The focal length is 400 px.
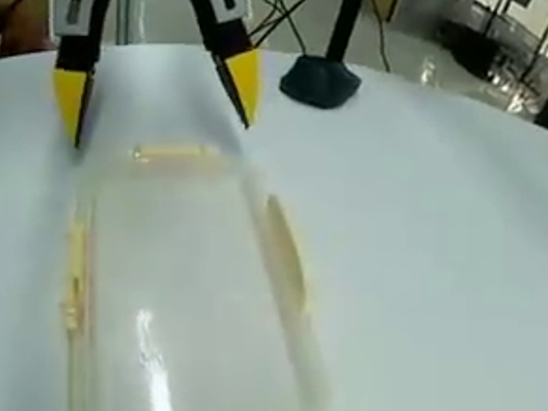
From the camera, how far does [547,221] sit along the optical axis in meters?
0.37

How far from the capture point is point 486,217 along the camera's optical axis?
322mm

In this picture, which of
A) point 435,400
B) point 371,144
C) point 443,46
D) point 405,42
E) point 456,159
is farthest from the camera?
point 443,46

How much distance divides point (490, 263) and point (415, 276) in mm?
88

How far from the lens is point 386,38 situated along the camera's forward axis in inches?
151.19

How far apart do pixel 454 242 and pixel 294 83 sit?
0.655 feet

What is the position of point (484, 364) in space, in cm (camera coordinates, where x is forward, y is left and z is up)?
(20.4, -13.3, -8.8)

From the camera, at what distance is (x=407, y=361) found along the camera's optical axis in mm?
192

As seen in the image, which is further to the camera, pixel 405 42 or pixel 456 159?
pixel 405 42

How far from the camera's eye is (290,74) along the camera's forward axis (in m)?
0.37

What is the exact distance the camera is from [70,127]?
0.22 m

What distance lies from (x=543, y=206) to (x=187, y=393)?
0.44 metres

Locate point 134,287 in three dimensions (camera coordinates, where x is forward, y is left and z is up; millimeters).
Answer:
(181, 67, -39)

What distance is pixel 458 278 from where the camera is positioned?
0.25 metres

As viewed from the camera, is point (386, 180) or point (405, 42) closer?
point (386, 180)

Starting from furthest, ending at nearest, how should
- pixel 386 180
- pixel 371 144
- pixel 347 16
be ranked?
pixel 347 16, pixel 371 144, pixel 386 180

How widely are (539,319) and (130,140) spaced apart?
1.090 feet

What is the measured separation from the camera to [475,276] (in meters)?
0.26

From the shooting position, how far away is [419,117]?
1.412ft

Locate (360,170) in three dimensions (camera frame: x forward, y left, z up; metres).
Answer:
(0.308, -0.068, 0.029)

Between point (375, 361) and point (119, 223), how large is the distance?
0.16m

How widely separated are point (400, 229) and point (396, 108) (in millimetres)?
210

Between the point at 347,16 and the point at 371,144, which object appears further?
the point at 347,16
